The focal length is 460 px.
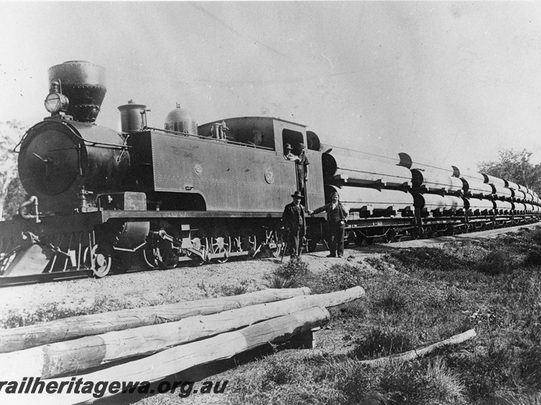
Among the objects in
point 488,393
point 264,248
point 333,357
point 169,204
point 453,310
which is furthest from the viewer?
point 264,248

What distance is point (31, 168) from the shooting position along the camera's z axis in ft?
27.5

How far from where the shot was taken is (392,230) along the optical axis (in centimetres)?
1717

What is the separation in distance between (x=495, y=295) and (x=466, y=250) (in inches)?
268

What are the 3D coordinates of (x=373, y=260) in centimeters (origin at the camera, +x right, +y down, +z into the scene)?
(239, 135, 1076)

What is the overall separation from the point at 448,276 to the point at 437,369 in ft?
19.9

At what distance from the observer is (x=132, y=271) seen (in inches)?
322

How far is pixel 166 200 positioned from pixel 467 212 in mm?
18150

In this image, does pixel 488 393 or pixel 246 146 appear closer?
pixel 488 393

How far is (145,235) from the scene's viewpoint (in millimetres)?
7949

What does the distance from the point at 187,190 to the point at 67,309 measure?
383 centimetres

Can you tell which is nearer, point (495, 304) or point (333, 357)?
point (333, 357)

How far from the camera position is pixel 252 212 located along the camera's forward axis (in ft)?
33.7

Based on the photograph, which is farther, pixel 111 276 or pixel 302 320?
pixel 111 276

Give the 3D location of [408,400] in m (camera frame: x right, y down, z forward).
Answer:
(1.06, 1.52, 3.54)

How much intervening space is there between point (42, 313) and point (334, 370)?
3.40 metres

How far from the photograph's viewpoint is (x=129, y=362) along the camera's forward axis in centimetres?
350

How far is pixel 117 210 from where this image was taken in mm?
7512

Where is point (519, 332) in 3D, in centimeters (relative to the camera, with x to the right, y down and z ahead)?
(288, 151, 533)

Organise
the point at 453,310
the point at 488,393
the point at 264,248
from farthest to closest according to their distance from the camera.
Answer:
the point at 264,248 > the point at 453,310 > the point at 488,393

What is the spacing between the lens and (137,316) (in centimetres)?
397

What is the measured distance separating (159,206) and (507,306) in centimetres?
614

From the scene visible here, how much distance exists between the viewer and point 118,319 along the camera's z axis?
381 cm
